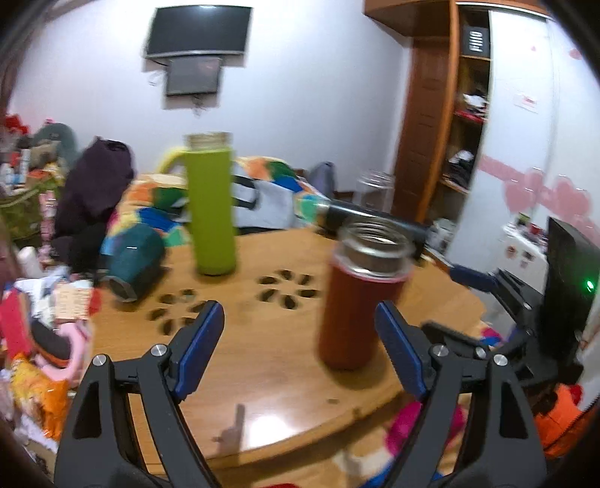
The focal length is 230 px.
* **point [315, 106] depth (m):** 1.76
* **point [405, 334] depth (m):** 0.08
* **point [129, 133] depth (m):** 1.19
